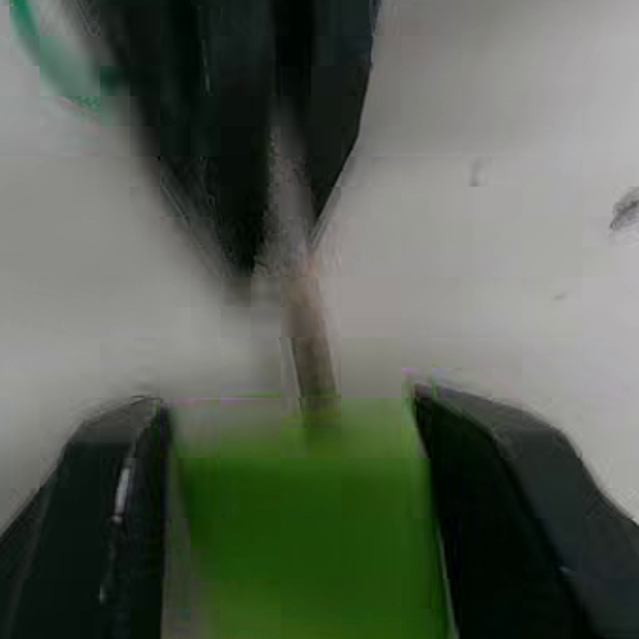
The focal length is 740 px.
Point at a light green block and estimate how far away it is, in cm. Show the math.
Location: (319, 540)
Endpoints: (194, 576), (439, 541)
Apparent span = √((439 − 194)² + (576 − 541)²) = 247 px
Real span ≈ 2.9 cm
Depth = focal length × real span ÷ apparent span = 740 × 2.9 ÷ 247 = 8.7 cm
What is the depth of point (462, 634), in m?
0.079
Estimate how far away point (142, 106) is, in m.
0.084
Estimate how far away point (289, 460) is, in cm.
8.1
